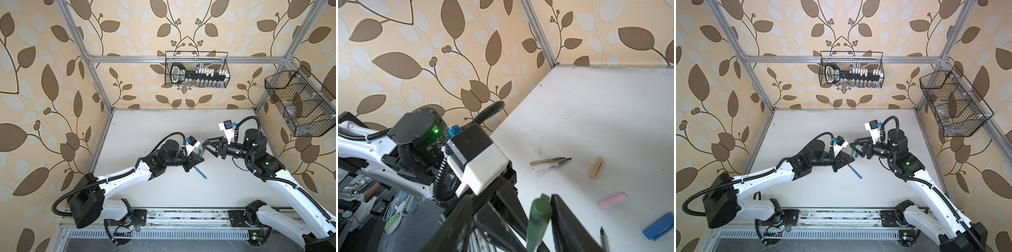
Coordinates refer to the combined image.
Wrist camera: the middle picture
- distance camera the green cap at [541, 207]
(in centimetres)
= 7.7
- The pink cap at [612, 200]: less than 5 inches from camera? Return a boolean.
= False
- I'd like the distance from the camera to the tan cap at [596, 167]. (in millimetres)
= 356
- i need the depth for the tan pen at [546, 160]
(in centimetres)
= 45.6
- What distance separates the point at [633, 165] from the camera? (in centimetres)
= 31.7
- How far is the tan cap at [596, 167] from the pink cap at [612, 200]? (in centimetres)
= 7.6
